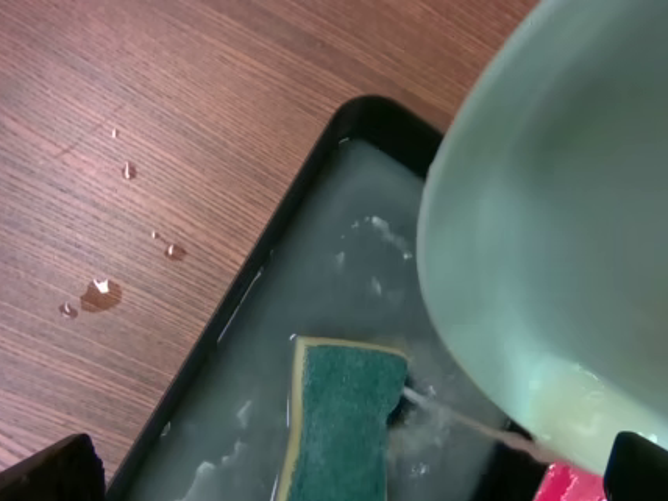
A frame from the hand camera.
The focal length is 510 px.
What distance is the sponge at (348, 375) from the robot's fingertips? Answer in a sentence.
It's 15.5 centimetres.
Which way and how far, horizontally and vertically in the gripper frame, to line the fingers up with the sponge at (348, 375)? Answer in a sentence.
You'd move 0.2 centimetres to the left and 7.9 centimetres down.
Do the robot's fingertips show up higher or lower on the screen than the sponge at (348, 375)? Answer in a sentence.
In the picture, the robot's fingertips appear lower than the sponge at (348, 375).
